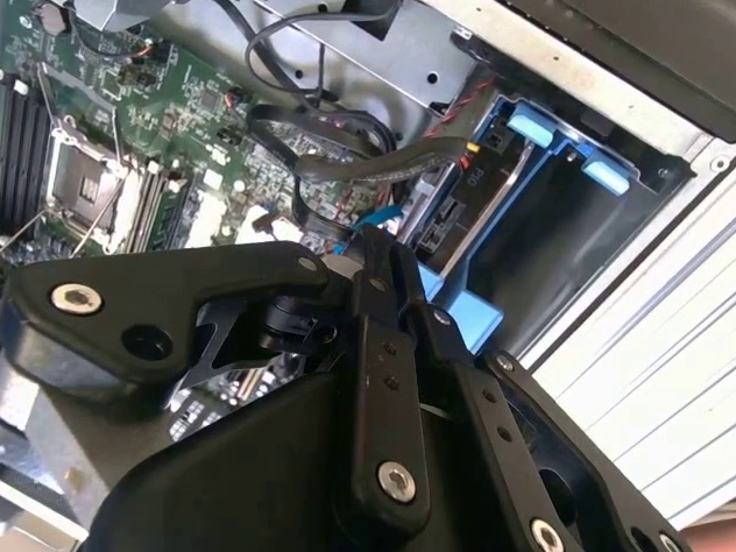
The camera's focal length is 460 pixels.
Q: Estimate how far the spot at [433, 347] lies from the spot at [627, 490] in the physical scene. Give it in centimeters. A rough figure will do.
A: 5 cm
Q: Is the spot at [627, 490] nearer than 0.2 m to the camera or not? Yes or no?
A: yes
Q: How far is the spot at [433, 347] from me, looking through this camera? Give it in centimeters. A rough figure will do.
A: 11 cm
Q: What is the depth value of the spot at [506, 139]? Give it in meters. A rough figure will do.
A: 0.17 m
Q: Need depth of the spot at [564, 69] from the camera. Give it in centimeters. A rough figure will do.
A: 14 cm
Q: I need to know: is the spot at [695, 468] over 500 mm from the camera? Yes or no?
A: no
